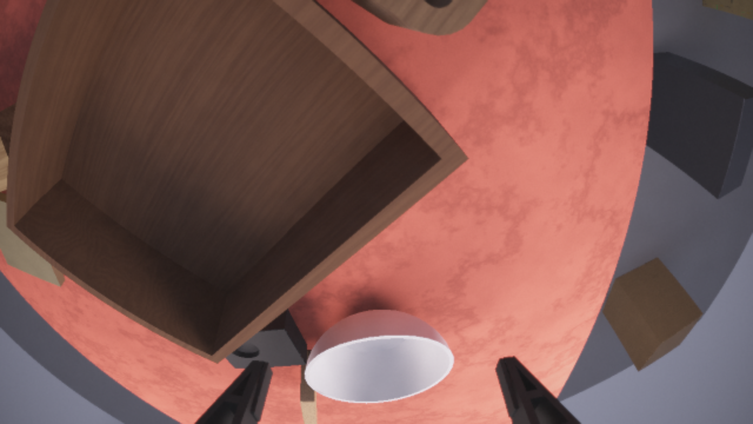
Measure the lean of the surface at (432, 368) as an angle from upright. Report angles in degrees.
18
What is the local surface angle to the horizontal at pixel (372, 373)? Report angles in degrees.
56
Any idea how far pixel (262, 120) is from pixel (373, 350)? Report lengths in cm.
21.5
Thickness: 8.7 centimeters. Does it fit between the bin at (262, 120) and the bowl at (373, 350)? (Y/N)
N
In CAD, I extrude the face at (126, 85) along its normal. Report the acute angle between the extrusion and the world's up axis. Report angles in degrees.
0
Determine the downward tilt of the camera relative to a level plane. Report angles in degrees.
55
